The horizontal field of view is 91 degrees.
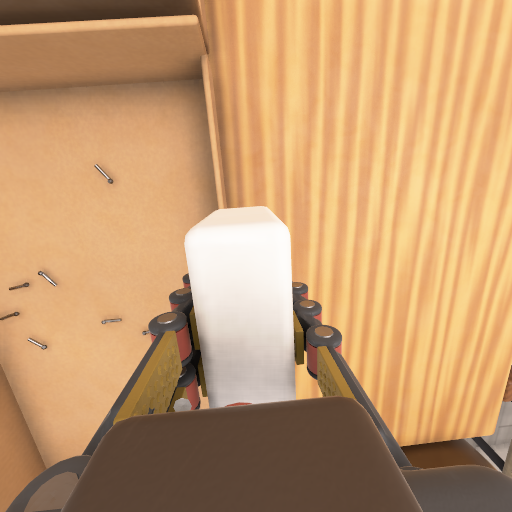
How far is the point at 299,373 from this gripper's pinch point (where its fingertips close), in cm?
35.4

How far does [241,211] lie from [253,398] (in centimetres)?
8.5

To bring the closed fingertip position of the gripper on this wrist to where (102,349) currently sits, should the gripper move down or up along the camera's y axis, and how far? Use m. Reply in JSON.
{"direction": "down", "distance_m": 0.126}

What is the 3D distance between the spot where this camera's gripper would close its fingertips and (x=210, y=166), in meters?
0.24

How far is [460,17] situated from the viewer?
1.042ft

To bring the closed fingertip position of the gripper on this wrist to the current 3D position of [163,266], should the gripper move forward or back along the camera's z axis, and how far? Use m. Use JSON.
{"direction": "forward", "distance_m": 0.211}

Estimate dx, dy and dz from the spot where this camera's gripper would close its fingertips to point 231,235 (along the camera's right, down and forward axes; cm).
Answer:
(-0.3, -3.5, -8.3)

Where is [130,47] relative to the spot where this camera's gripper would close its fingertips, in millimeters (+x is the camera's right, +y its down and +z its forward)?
(-112, -223, 67)

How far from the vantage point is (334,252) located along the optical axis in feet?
1.29

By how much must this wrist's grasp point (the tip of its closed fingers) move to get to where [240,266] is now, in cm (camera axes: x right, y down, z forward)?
(0.0, -2.5, -8.1)

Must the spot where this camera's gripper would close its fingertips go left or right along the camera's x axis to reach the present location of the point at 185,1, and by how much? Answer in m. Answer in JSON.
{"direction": "left", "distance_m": 0.057}

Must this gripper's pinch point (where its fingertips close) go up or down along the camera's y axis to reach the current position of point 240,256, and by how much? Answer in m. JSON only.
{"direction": "up", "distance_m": 0.028}

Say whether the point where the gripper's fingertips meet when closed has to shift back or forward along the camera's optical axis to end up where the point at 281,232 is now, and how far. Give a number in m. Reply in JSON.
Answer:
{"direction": "back", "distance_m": 0.082}

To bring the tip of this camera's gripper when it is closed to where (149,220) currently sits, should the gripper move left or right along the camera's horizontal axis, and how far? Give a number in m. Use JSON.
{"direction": "left", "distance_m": 0.148}

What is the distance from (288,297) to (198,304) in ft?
0.11

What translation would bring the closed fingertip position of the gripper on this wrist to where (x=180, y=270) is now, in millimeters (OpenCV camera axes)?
(-110, -6, 214)

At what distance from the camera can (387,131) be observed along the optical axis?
1.148 ft

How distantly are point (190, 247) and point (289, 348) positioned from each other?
54 mm

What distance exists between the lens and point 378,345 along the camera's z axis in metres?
0.45

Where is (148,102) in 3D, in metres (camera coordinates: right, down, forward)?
(-0.137, -0.195, 0.317)
